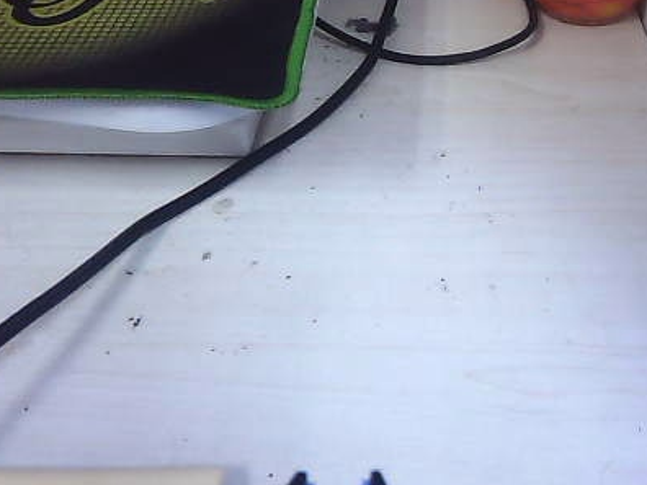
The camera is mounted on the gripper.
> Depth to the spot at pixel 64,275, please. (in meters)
About 0.305 m
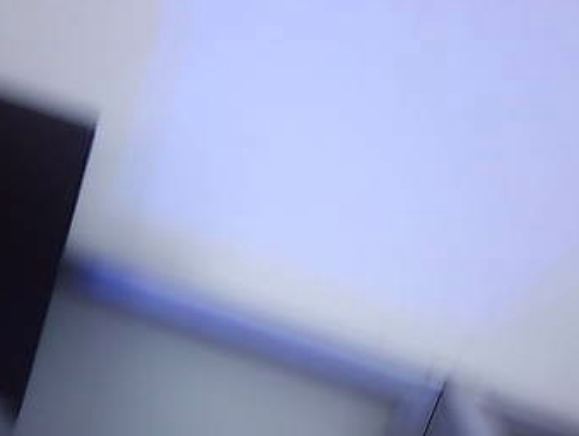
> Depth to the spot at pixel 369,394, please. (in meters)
About 0.817 m
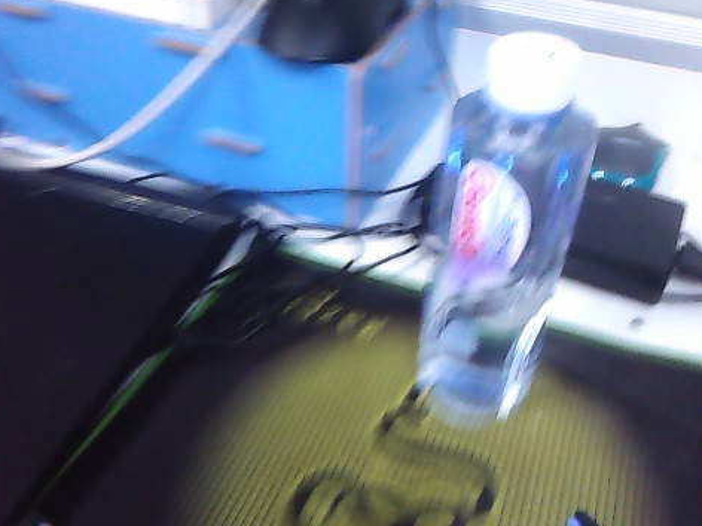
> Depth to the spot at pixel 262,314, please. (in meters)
About 0.395 m
